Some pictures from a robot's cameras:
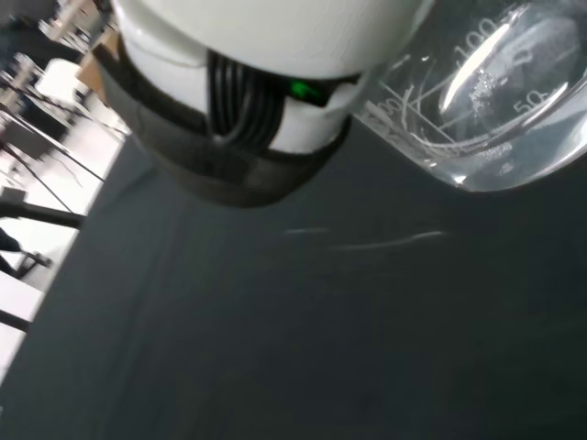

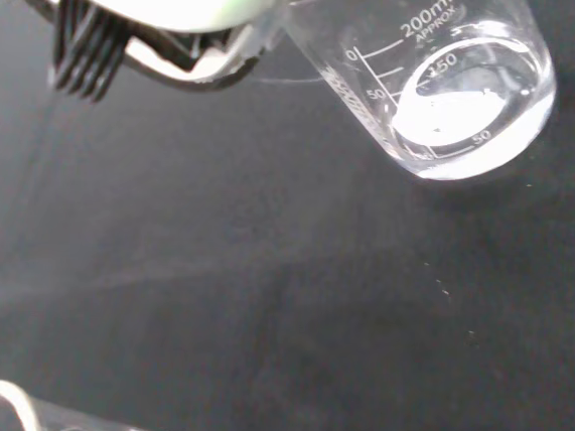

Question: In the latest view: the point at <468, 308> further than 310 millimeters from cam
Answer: No.

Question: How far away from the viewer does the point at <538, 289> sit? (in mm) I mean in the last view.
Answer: The point at <538, 289> is at a depth of 187 millimeters.

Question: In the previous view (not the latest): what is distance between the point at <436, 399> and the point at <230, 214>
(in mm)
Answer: The actual distance between the point at <436, 399> and the point at <230, 214> is close to 236 millimeters.

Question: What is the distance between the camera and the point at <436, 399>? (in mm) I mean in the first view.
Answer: The camera's distance to the point at <436, 399> comes out to 202 millimeters.

